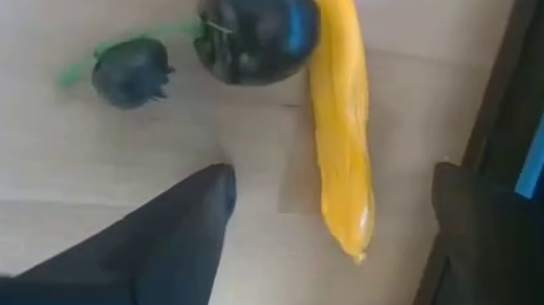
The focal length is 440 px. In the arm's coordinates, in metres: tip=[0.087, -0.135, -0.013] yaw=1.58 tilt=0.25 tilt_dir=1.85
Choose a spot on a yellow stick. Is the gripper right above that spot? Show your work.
Yellow stick: pixel (343, 112)
Where the gripper would land: (337, 182)
Error right in the image ≈ 0.000 m
Error up in the image ≈ 0.018 m
Image right, in the arm's axes = (cos(yaw), sin(yaw)) = (cos(1.58), sin(1.58)) = (-0.009, 1.000)
Image up, in the arm's axes = (-sin(yaw), cos(yaw)) = (-1.000, -0.009)
Move = error right × image right + error up × image up = 0.000 × (-0.009, 1.000) + 0.018 × (-1.000, -0.009) = (-0.018, 0.000) m
Goal = tip + move = (0.087, -0.135) + (-0.018, 0.000) = (0.069, -0.135) m
Distance to move = √((-0.018)² + 0.000²) = 0.018 m
Lined up (within 0.02 m)? 0.018 < 0.02, so yes
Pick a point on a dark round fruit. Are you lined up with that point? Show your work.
Dark round fruit: pixel (257, 23)
Where the gripper would land: (337, 182)
Error right in the image ≈ -0.021 m
Error up in the image ≈ 0.041 m
Image right, in the arm's axes = (cos(yaw), sin(yaw)) = (cos(1.58), sin(1.58)) = (-0.009, 1.000)
Image up, in the arm's axes = (-sin(yaw), cos(yaw)) = (-1.000, -0.009)
Move = error right × image right + error up × image up = -0.021 × (-0.009, 1.000) + 0.041 × (-1.000, -0.009) = (-0.041, -0.021) m
Goal = tip + move = (0.087, -0.135) + (-0.041, -0.021) = (0.046, -0.156) m
Distance to move = √((-0.041)² + (-0.021)²) = 0.046 m
Lined up (within 0.02 m)? 0.046 ≥ 0.02, so no
